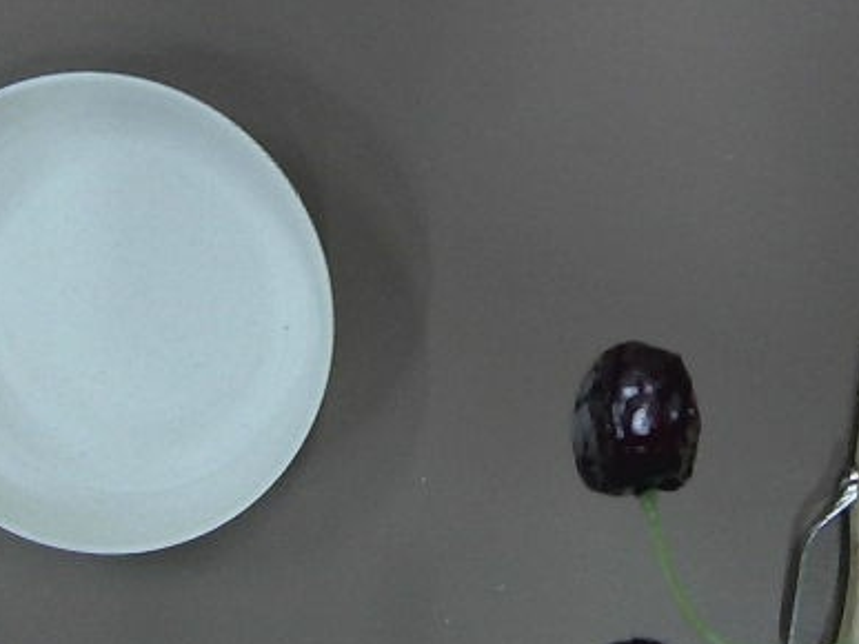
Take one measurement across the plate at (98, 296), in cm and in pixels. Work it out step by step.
Physical size ~ 19.8 cm
Opposite edges: (97, 74), (97, 551)
Size in pixels = 551 - 74 = 477 px
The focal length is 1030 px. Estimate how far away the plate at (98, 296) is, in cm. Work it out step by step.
Distance from the camera = focal length * physical size / size in pixels = 1030 * 19.8 / 477 = 42.8 cm
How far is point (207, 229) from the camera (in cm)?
43.5
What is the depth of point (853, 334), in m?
0.432
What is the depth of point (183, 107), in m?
0.408
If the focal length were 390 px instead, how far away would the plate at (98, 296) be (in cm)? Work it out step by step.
Distance from the camera = focal length * physical size / size in pixels = 390 * 19.8 / 477 = 16.2 cm
